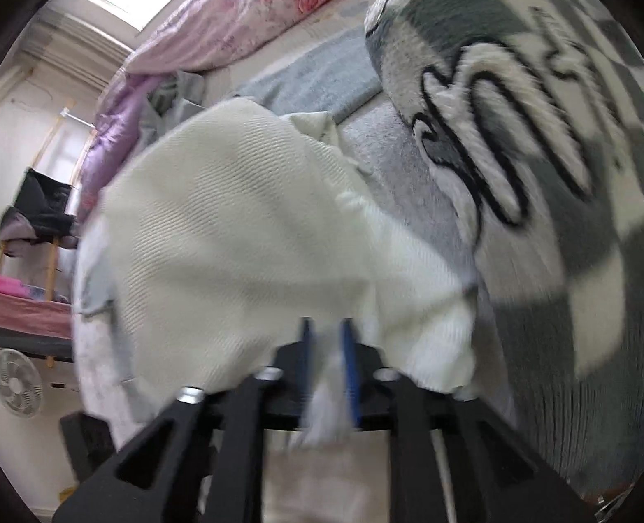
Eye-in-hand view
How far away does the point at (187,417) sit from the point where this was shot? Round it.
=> roughly 6 cm
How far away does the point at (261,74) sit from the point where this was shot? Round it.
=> roughly 27 cm
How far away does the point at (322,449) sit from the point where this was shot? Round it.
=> roughly 13 cm
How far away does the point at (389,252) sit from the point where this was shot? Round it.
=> roughly 14 cm
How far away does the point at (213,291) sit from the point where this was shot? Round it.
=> roughly 12 cm
